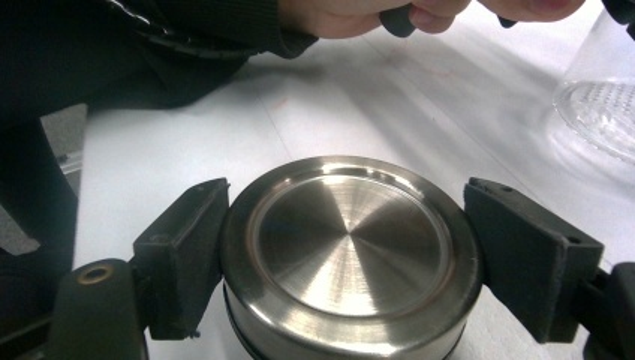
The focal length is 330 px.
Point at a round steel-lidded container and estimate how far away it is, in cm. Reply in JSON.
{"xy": [351, 257], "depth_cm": 7.6}
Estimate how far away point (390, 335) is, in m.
0.063
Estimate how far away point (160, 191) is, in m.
0.164
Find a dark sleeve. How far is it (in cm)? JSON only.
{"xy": [241, 21], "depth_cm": 16.3}
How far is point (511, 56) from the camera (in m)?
0.216
